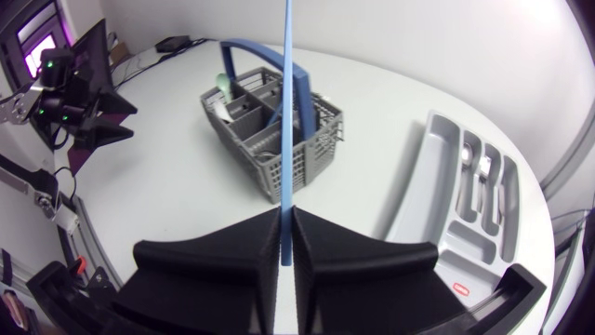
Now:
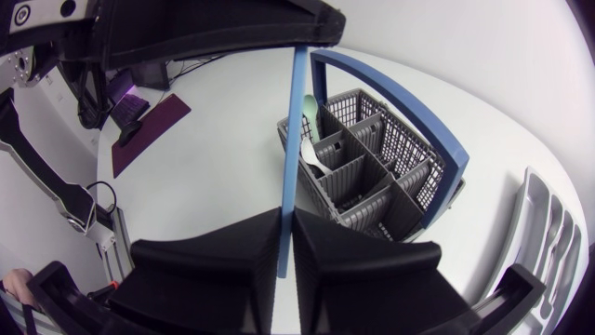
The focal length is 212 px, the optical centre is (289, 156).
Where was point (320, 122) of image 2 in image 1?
[233, 95]
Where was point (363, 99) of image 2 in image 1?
[266, 74]
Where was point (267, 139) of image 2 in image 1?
[197, 118]
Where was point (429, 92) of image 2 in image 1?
[337, 69]
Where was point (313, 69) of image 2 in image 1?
[222, 54]
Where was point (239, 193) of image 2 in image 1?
[177, 161]
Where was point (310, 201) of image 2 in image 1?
[230, 155]
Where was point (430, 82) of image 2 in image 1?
[339, 62]
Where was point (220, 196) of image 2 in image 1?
[163, 167]
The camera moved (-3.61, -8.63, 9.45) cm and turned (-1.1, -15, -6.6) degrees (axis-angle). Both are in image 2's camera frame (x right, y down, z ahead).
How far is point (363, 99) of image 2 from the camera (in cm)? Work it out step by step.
In image 1: (266, 74)
Lens distortion: too large to triangulate
Estimated depth ~ 31.0 cm
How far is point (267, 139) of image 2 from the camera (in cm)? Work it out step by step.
In image 1: (197, 118)
Lens distortion: too large to triangulate
Estimated depth ~ 45.5 cm
